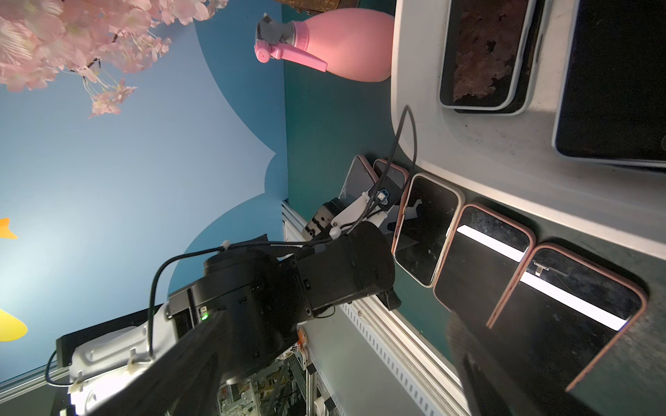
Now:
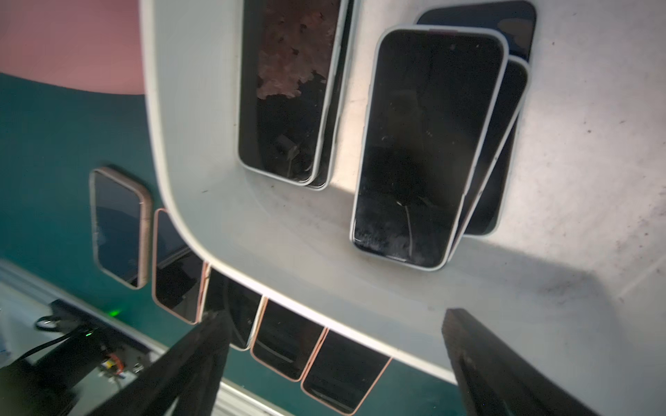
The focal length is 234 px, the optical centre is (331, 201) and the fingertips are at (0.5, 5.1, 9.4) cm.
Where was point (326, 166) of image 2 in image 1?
[524, 88]
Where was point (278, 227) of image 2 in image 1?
[470, 150]
